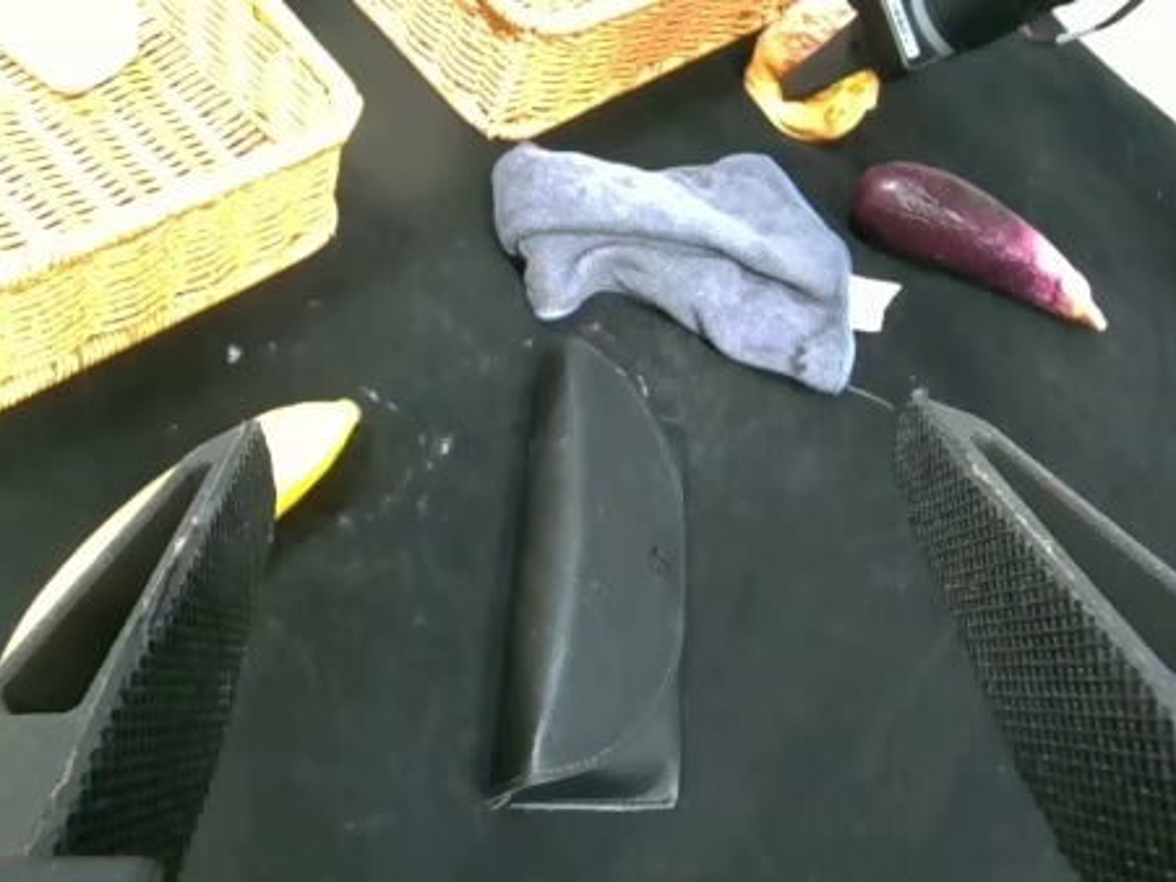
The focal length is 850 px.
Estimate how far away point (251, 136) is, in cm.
37.4
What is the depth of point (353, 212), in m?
0.381
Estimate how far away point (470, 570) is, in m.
0.322
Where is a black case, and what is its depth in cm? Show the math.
Position in the image: (595, 588)
Edges: (582, 808), (624, 372)
Apparent size = √((624 − 582)² + (808 − 372)²) = 438 px
True size ≈ 16.6 cm
Distance from the camera = focal length × true size ÷ apparent size = 850 × 16.6 ÷ 438 = 32.2 cm
